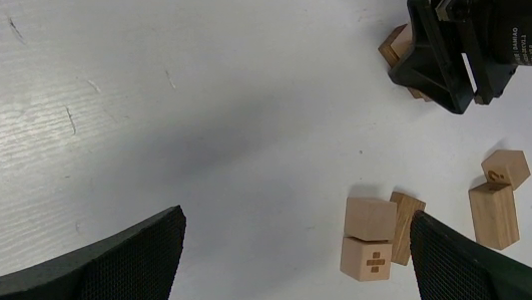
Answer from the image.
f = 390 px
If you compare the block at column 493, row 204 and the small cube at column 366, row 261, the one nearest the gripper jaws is the small cube.
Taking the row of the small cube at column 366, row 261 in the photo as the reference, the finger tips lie above it.
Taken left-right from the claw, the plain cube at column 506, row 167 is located 196 mm right.
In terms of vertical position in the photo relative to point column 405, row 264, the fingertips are further up.
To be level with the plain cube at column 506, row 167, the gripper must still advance 166 mm.
